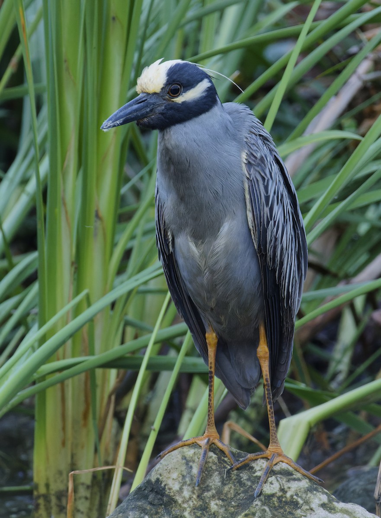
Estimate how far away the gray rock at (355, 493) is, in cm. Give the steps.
Edge pixels: (374, 467), (374, 513)
Physical size ≈ 4.4 cm
Size in the image = 513 - 467 = 46 px
Focal length ≈ 9870 px
Distance from the camera = focal length × physical size / size in the image = 9870 × 4.4 / 46 = 944.1 cm
